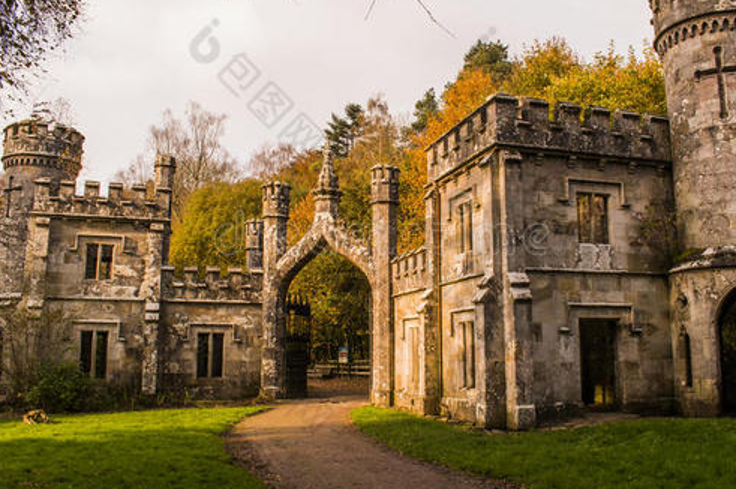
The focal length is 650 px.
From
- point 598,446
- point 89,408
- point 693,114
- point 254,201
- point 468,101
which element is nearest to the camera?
point 598,446

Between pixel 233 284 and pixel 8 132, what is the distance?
11.1 meters

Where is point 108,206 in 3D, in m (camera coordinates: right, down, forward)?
(-9.50, -1.41, 24.00)

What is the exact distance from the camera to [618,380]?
50.2 feet

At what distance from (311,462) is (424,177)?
756 inches

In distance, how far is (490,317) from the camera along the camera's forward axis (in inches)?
576

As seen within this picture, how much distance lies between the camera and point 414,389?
19607 millimetres

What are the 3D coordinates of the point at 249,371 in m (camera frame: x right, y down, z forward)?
(-4.48, 4.79, 24.83)

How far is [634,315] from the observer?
610 inches

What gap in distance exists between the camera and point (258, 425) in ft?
57.5

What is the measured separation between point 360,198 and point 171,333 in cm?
1393

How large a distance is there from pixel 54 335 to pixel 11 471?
13.6 metres

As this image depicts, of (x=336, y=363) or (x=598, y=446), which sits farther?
(x=336, y=363)

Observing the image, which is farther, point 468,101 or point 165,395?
point 468,101

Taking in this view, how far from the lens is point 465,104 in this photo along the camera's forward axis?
31.0 m

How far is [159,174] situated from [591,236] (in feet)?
53.5

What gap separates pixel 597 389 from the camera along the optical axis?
20.1m

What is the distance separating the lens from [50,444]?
1304 centimetres

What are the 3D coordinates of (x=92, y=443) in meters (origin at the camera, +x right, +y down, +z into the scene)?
(-5.55, 4.00, 13.37)

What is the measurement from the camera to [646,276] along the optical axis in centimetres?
1581

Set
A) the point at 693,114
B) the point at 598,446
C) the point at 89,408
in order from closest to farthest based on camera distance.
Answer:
1. the point at 598,446
2. the point at 693,114
3. the point at 89,408

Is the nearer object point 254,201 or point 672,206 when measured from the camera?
point 672,206

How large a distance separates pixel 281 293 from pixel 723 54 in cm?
1659
